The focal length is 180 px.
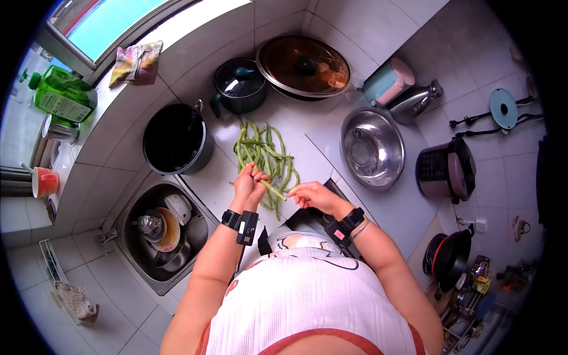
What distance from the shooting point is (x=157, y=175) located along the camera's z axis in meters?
0.590

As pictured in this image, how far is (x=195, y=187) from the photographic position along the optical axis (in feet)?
2.030

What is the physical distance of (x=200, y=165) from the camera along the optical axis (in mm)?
603

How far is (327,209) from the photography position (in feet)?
1.370

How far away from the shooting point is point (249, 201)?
0.398m

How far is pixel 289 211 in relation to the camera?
640mm

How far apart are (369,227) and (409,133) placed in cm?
62.0

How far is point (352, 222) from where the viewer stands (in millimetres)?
371

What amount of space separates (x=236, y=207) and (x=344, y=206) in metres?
0.244

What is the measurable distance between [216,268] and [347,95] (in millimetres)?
665

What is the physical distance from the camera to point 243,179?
41.9 centimetres

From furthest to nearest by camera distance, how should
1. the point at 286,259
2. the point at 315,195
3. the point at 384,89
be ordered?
the point at 384,89 > the point at 315,195 > the point at 286,259

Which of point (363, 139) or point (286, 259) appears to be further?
point (363, 139)

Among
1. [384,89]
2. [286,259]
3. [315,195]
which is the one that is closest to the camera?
[286,259]

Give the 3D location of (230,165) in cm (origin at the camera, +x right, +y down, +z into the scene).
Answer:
(-15.0, -6.0, 61.6)

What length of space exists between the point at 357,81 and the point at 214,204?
672 mm

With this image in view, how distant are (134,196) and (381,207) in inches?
39.84

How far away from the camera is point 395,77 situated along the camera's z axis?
1.563ft

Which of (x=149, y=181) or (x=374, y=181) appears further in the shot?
(x=374, y=181)

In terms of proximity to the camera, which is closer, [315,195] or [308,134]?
[315,195]

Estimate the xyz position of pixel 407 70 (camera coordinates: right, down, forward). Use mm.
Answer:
(518, -433, 458)

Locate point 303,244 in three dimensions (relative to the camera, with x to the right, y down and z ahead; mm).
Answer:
(74, 154, 428)

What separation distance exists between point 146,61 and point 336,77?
59.5 centimetres
